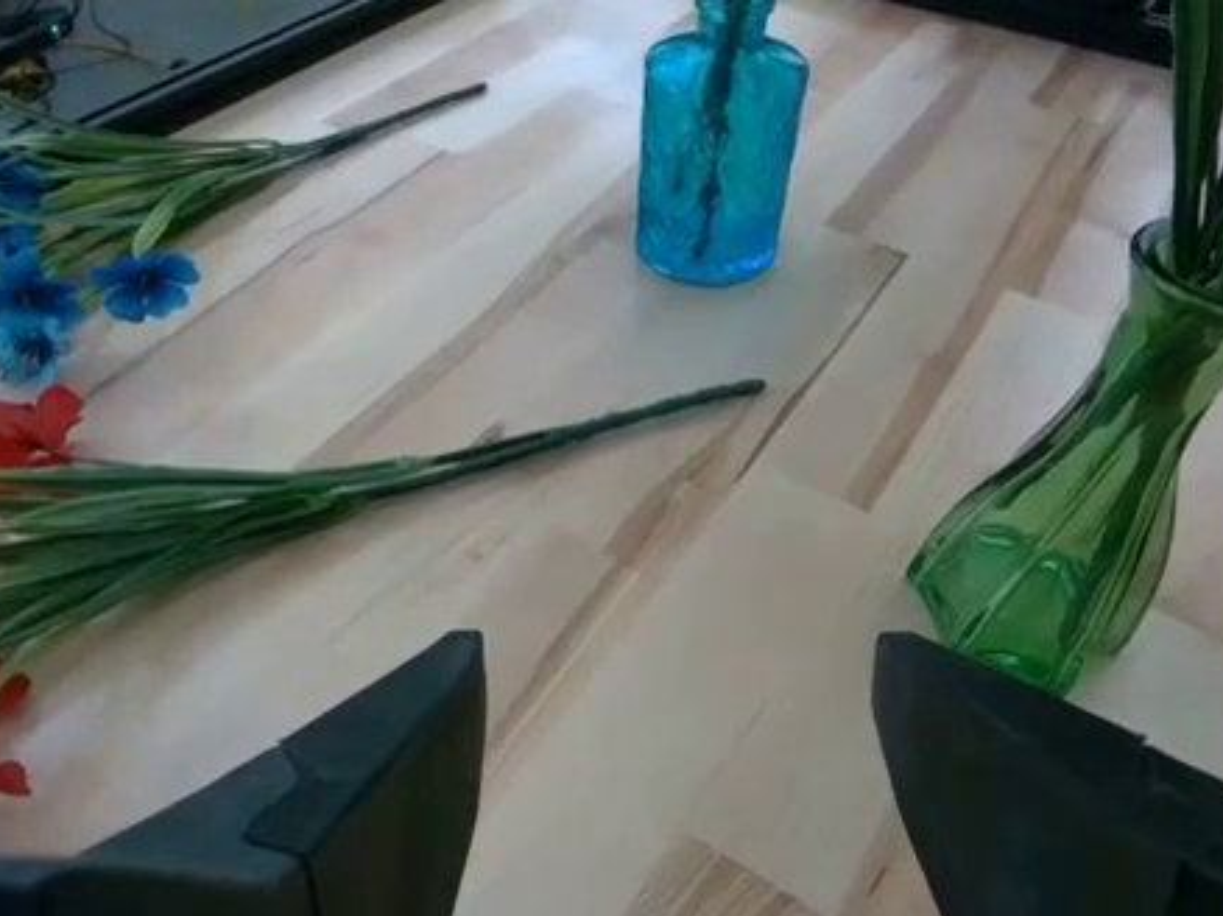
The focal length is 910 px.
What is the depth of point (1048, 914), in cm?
7.2
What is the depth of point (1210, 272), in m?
0.174
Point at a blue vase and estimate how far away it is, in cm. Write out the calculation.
Position in the image: (727, 74)
Opposite edges: (644, 138), (795, 146)
Size in the image = √((795 - 644)² + (146 - 138)²) = 151 px
Real size ≈ 6.0 cm
Depth = focal length × real size / size in the image = 910 × 6.0 / 151 = 36.2 cm
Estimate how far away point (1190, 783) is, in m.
0.068
